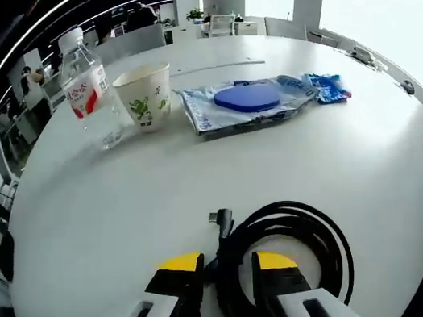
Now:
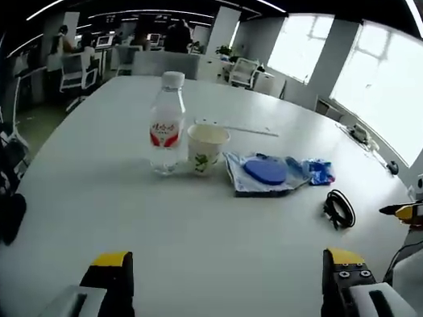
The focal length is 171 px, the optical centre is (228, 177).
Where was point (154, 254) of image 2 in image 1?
[97, 255]
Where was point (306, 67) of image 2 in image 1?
[285, 4]
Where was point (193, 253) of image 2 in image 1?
[140, 246]
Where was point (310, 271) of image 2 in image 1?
[348, 238]
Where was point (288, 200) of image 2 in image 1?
[289, 127]
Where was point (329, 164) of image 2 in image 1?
[338, 77]
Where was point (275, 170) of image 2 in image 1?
[262, 93]
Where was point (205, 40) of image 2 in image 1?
[174, 14]
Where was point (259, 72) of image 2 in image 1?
[239, 23]
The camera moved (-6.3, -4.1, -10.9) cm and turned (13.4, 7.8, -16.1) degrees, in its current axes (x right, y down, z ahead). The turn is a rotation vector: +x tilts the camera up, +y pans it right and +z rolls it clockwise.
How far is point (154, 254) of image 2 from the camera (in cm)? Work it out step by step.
In image 1: (97, 255)
Lens distortion: too large to triangulate
Depth: about 18.9 cm
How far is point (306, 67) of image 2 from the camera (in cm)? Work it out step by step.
In image 1: (285, 4)
Lens distortion: too large to triangulate
Depth: about 267.2 cm
